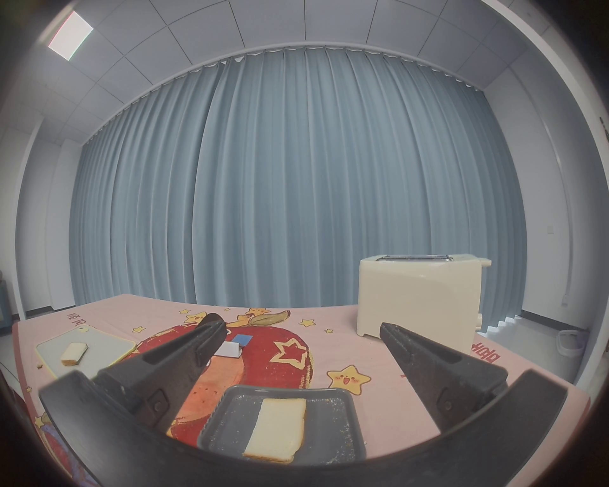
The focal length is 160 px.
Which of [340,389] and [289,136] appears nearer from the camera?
[340,389]

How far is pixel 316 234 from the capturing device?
3.162 ft

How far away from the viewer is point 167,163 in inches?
40.21

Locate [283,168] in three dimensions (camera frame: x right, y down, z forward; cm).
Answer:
(-12.5, -47.2, 97.7)

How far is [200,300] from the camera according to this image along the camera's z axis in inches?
38.04

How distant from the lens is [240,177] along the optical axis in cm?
101.9

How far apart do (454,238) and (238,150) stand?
1.65m

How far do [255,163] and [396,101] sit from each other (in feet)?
4.00

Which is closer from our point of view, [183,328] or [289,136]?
[183,328]

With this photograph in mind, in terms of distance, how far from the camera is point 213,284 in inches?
39.92

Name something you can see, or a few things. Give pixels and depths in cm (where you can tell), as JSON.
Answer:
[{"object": "cream toaster", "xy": [418, 296], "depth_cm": 22.9}, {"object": "grey plate", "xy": [333, 431]}]

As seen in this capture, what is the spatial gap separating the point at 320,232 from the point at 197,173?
36.52 inches

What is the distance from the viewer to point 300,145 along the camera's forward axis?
991 millimetres

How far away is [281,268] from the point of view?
0.98m

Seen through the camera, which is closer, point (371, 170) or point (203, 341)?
point (203, 341)

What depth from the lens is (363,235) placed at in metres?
0.98

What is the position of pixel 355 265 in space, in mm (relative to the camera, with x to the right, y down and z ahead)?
(309, 128, 970)

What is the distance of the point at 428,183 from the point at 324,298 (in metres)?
1.06
